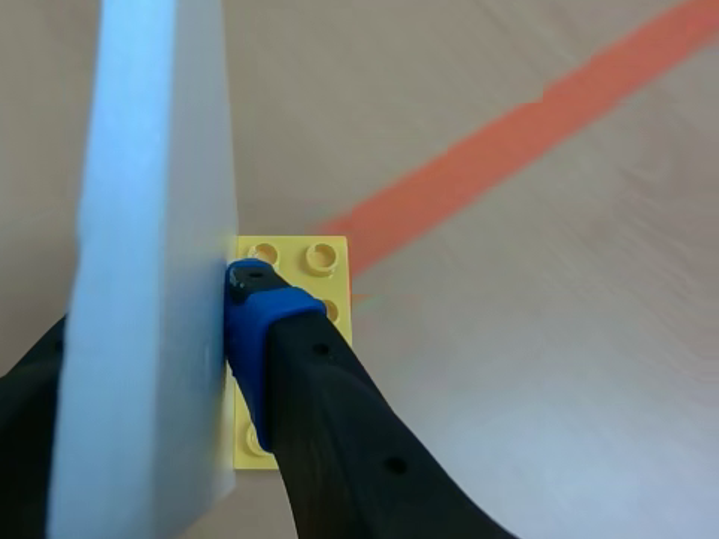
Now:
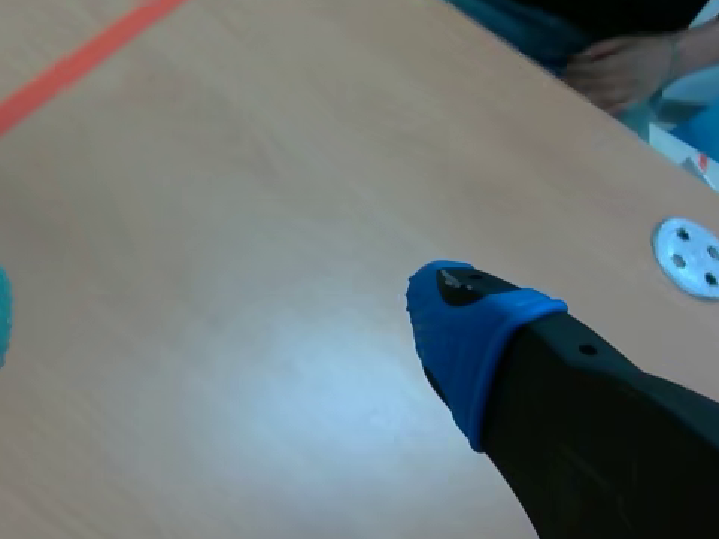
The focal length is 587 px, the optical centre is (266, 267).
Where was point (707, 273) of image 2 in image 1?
out of view
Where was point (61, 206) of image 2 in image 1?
hidden
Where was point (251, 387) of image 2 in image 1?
out of view
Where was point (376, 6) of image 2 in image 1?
out of view
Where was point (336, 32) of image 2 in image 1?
out of view
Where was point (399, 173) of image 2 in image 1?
out of view
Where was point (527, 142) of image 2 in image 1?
out of view
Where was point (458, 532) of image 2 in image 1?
out of view
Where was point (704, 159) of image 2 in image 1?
out of view
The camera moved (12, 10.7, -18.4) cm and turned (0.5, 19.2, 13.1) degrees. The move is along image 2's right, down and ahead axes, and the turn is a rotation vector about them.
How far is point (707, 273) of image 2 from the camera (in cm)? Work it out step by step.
Match in image 1: out of view, so can't triangulate
Depth by eye ~ 49.8 cm
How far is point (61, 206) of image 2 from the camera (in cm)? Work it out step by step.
Match in image 1: hidden, so can't triangulate
Depth by eye ~ 36.4 cm
